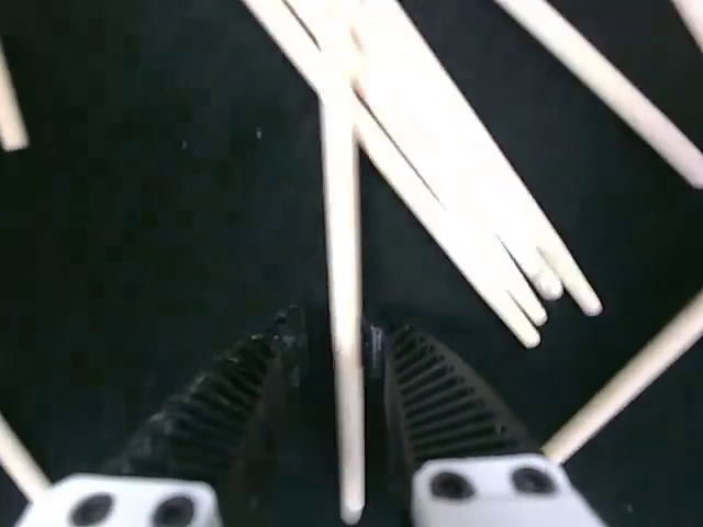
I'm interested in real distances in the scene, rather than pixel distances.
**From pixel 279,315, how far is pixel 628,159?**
They're about 9.1 cm apart.

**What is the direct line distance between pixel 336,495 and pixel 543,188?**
About 10.1 cm, straight-line.

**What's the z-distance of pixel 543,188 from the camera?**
11.9 cm from the camera.

